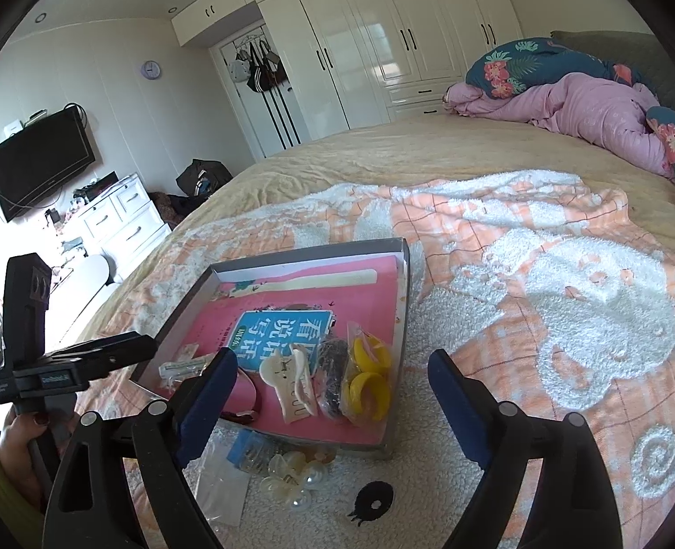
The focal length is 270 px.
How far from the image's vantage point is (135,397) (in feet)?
0.841

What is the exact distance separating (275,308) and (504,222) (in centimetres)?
31.3

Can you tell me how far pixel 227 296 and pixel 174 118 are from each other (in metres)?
2.508

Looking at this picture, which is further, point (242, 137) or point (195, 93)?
point (242, 137)

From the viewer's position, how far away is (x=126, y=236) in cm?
121.4

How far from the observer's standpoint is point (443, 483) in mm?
124

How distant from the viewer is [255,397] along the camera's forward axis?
0.224 metres

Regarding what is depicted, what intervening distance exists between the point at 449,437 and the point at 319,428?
0.099m

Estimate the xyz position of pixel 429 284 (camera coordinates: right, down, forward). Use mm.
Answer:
(96, 10, 275)

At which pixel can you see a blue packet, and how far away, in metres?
(247, 454), 0.148 metres

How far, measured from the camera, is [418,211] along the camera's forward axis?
1.215 ft

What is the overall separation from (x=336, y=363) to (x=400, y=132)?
1.137 metres

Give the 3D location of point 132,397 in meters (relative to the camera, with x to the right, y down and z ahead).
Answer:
(-0.273, 0.162, 0.257)

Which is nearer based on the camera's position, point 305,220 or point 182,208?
point 305,220

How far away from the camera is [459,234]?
0.317 metres

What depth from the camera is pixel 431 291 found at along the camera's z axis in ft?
0.868

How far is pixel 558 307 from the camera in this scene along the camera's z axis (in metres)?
0.195

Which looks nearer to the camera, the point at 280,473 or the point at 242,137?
the point at 280,473
